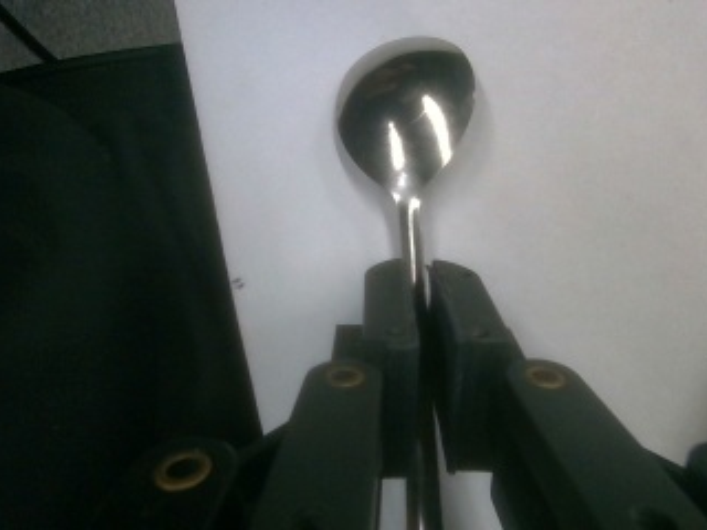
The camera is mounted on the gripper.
Q1. What depth would a depth sensor at the camera report for the shiny metal spoon at (409, 109) in cm?
A1. 10.0

Q2. how far between point (244, 495) and the shiny metal spoon at (409, 109)
Answer in cm.
A2. 7.8

Q3. What is the distance between the camera and point (204, 151) in cm?
A3. 13.5

Q4. What distance is point (20, 268) from the camera at in cm?
A4. 15.7

Q5. Let me know the depth of point (171, 164). Answer in cm.
A5. 20.9

Q6. What depth would a depth sensor at the camera report for point (244, 495) in cm?
A6. 5.7

